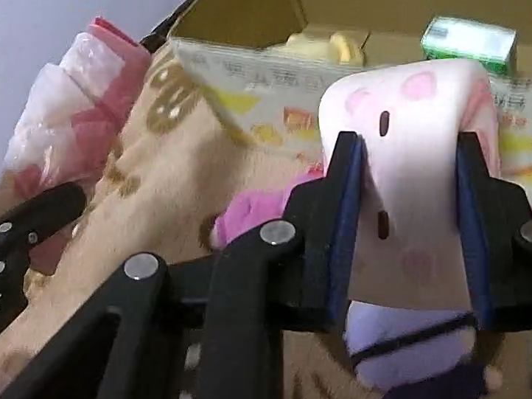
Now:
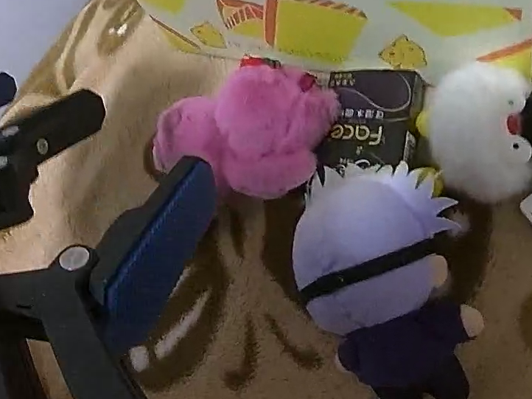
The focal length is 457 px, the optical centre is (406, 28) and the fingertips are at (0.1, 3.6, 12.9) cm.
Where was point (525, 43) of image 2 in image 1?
out of view
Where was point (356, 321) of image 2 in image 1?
[401, 378]
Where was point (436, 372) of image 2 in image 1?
out of view
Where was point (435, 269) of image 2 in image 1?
[466, 337]
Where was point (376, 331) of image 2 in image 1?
[414, 386]
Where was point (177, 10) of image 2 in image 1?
[243, 112]
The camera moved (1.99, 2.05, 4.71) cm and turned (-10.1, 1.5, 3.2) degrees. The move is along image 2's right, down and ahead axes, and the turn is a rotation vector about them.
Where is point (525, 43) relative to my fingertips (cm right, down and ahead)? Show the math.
Same point in image 1: out of view, so can't triangulate
Depth: about 19.3 cm
Right of the camera: about 5.2 cm
Down from the camera: about 0.6 cm
Offset = (right, down, depth) - fingertips = (5.2, 0.6, 19.3) - (0.1, 3.6, 12.9) = (5.1, -3.0, 6.4) cm
If I closed now, would that point be between the fingertips? no
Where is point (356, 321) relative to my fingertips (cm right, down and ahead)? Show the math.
Same point in image 1: (401, 378)
Lens distortion: too large to triangulate
Depth: about 14.6 cm
Right of the camera: about -1.9 cm
Down from the camera: about 11.1 cm
Offset = (right, down, depth) - fingertips = (-1.9, 11.1, 14.6) - (0.1, 3.6, 12.9) = (-2.0, 7.5, 1.7) cm
If I closed now, would that point be between the fingertips? no
